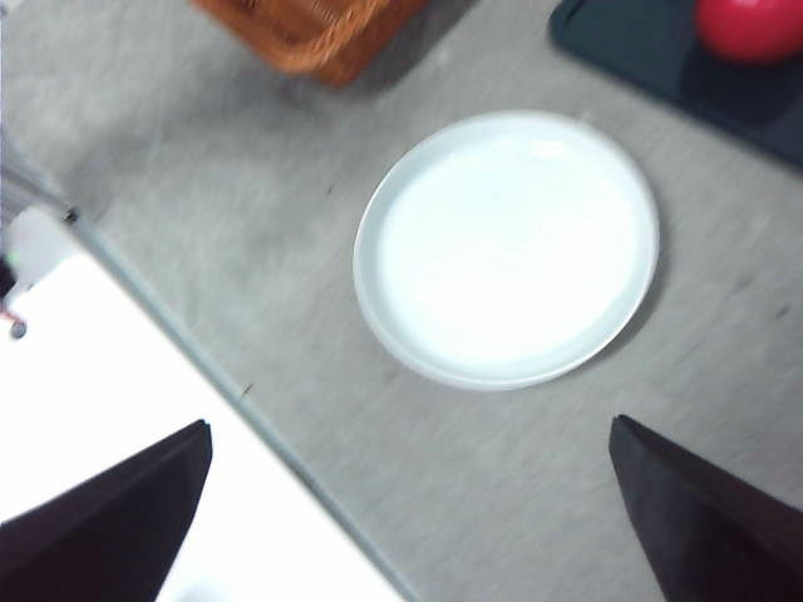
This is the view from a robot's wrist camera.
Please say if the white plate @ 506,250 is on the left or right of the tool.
That's right.
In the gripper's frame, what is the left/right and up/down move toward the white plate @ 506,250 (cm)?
Go 6.1 centimeters right and 3.0 centimeters down.
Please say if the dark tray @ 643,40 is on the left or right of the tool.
That's right.
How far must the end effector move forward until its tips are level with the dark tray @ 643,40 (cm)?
About 31.7 centimeters, forward only.
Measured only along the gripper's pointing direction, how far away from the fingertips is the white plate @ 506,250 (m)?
Looks like 0.247 meters.
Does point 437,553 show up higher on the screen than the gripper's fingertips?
No.
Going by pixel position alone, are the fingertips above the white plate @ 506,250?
No.
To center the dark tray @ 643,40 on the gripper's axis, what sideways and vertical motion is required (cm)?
Move 15.6 centimeters right and 9.6 centimeters up.
